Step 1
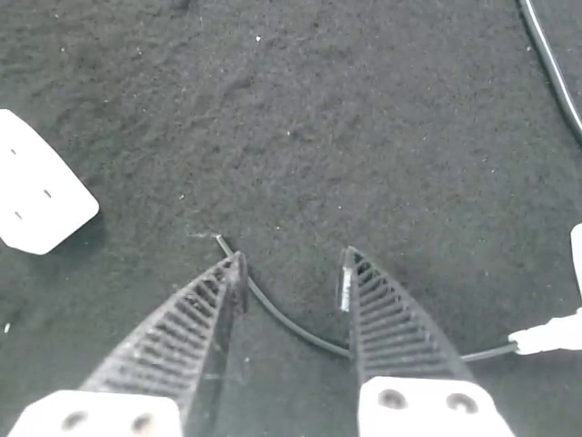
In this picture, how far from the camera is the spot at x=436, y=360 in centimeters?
8.8 cm
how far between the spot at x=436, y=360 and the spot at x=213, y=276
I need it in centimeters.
6.2 cm
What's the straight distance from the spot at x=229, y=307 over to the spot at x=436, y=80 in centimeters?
13.6 cm
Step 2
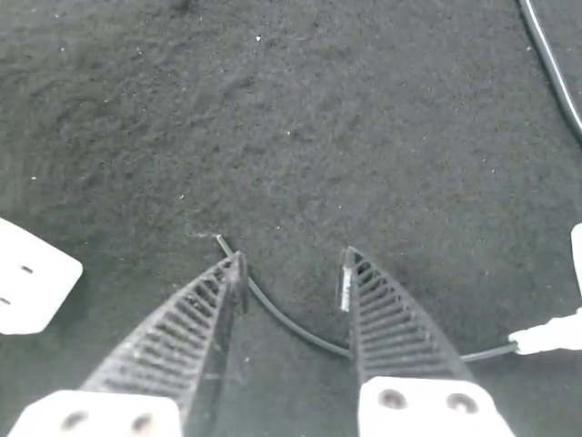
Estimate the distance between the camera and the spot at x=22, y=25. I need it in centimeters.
17.9 cm
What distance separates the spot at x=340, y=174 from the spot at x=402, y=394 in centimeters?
10.7 cm
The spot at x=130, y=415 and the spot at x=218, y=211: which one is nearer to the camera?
the spot at x=130, y=415
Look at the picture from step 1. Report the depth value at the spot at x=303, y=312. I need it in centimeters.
15.9 cm
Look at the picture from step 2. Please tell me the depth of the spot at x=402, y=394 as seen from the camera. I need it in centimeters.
7.7 cm
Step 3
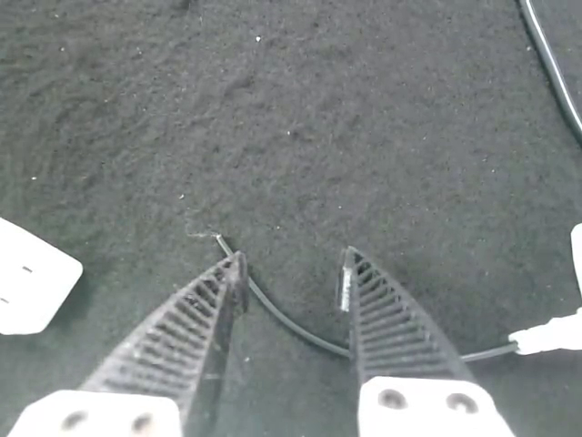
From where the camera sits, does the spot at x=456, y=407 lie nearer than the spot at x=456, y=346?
yes
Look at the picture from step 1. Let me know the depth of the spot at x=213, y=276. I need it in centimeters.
11.7 cm
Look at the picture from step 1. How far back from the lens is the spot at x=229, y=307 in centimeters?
11.4 cm
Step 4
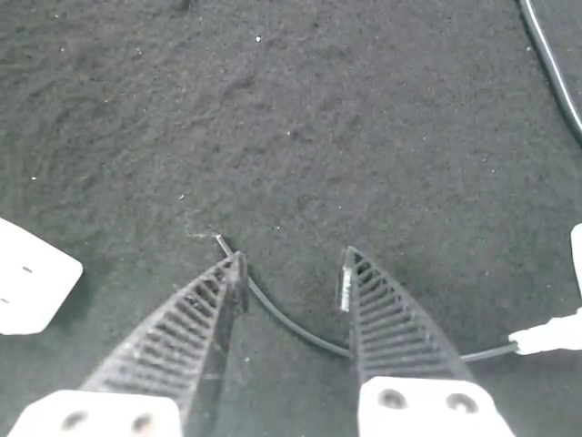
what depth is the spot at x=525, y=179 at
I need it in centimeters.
17.4 cm
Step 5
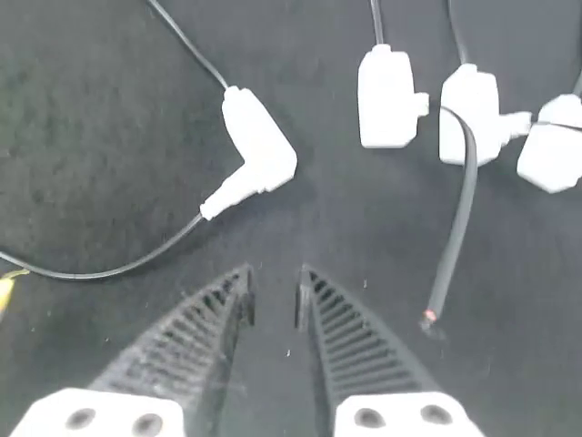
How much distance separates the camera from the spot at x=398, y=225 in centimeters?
24.3 cm
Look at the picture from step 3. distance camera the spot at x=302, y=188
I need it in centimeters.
16.9 cm
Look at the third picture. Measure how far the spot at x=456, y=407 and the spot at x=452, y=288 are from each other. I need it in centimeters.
9.4 cm
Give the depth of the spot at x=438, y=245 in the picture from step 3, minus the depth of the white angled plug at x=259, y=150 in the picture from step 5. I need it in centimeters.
-6.1 cm
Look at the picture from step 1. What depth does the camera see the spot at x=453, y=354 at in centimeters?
9.0 cm
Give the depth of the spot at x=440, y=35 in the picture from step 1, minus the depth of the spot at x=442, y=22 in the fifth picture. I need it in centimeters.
-7.6 cm
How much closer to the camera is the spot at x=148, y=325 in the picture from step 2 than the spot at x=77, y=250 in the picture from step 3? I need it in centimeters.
6.4 cm
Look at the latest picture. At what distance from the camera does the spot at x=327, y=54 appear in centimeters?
25.4 cm
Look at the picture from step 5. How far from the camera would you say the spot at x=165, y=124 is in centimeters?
23.9 cm
